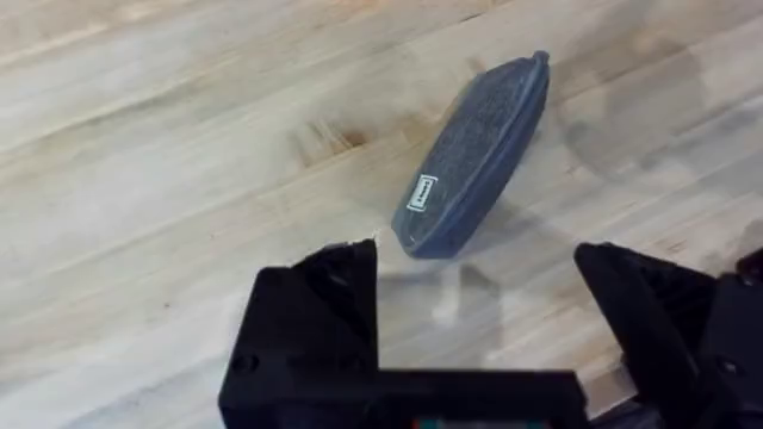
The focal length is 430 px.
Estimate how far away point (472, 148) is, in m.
0.389
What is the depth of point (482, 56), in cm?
49.6
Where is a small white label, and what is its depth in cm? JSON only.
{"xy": [417, 204], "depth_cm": 40.6}
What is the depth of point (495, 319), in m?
0.448
